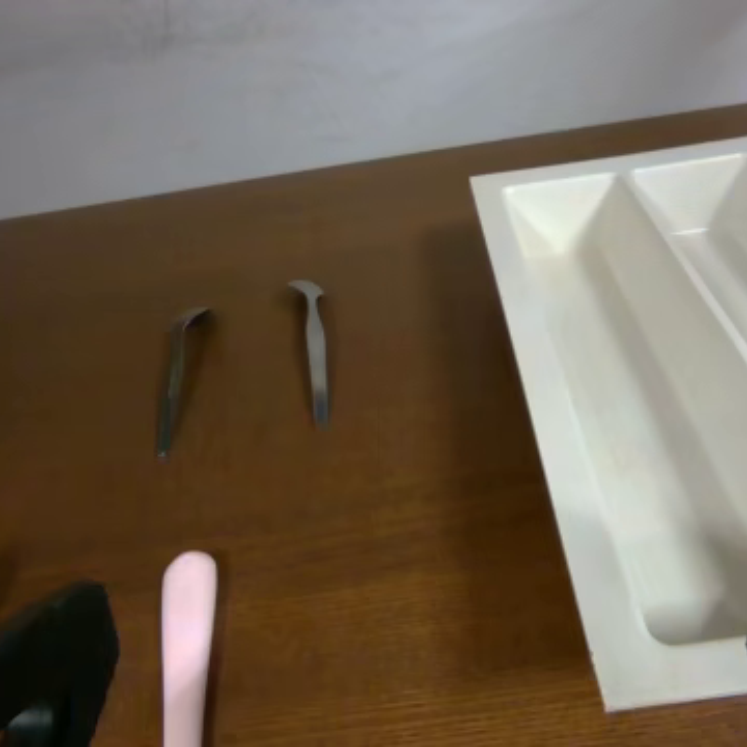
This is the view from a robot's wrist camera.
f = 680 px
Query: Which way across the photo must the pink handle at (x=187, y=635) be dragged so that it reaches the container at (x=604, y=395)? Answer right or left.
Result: Right
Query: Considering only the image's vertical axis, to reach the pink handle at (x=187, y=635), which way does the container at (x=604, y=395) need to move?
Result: Down
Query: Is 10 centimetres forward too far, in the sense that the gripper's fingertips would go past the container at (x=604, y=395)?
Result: No
